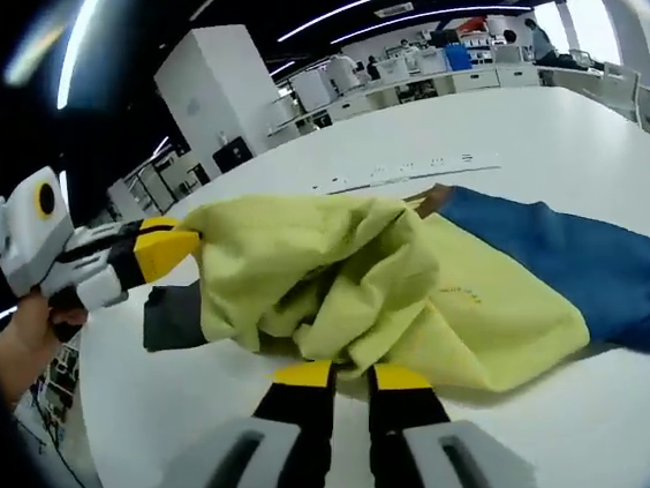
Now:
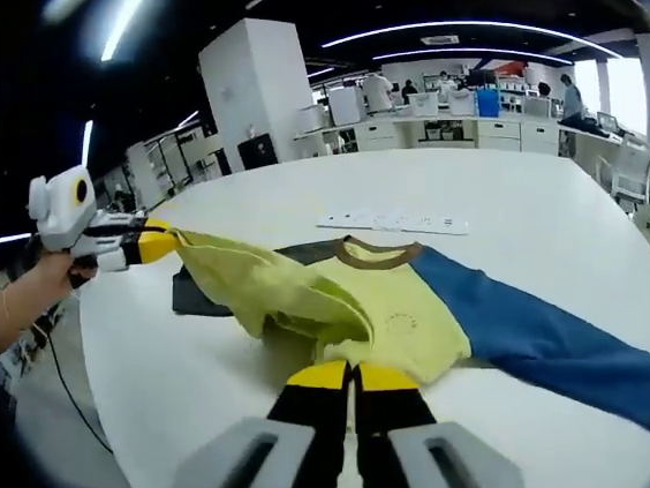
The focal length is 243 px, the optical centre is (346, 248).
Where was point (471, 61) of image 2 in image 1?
[430, 26]
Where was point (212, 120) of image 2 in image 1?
[182, 138]
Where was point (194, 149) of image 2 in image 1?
[173, 173]
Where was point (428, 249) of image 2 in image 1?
[458, 189]
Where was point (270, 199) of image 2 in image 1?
[244, 191]
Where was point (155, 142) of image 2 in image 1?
[134, 176]
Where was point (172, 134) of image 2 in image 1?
[149, 164]
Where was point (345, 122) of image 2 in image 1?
[316, 106]
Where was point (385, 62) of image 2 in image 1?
[344, 44]
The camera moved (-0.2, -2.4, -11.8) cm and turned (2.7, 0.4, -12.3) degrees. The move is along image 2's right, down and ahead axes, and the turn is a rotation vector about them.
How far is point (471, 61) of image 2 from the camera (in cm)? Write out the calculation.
Same point in image 1: (430, 26)
Lens distortion: too large to triangulate
Depth by eye ≈ 409.5 cm
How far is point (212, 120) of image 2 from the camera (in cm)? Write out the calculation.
Same point in image 1: (182, 138)
Lens distortion: too large to triangulate
Depth by eye ≈ 274.3 cm
